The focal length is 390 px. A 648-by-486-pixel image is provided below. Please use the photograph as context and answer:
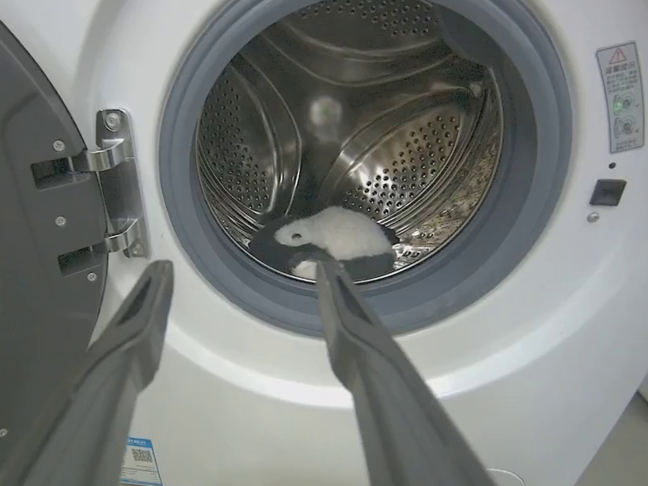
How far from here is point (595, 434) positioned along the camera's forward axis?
1.528 ft

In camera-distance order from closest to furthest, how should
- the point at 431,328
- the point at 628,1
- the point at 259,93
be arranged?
1. the point at 628,1
2. the point at 431,328
3. the point at 259,93

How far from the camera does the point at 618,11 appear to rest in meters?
0.296

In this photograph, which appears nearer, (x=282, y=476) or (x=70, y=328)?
(x=70, y=328)

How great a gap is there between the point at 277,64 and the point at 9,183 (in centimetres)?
49.9

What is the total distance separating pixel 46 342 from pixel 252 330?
0.656ft

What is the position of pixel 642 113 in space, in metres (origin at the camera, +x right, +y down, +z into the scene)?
(0.240, -0.098, 0.330)

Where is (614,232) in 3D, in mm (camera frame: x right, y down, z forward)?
(247, -9, 374)

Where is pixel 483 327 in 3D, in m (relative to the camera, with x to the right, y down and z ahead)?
(0.157, 0.086, 0.418)

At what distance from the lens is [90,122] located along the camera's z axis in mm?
297

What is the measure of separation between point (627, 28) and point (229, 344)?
43.1 cm

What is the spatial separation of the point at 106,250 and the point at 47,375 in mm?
122

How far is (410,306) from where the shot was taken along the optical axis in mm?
407

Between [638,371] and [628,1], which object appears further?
[638,371]

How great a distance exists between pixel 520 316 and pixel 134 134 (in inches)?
15.86

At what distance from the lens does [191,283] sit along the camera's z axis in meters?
0.383

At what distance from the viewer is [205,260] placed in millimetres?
369

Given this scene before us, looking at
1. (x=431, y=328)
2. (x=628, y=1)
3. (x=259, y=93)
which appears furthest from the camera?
(x=259, y=93)

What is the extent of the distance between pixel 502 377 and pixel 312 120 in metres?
0.488

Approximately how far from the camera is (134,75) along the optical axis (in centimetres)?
29.2

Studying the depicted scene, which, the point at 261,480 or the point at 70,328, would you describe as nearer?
the point at 70,328

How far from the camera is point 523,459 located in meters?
0.483

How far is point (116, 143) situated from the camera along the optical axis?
30.2 cm
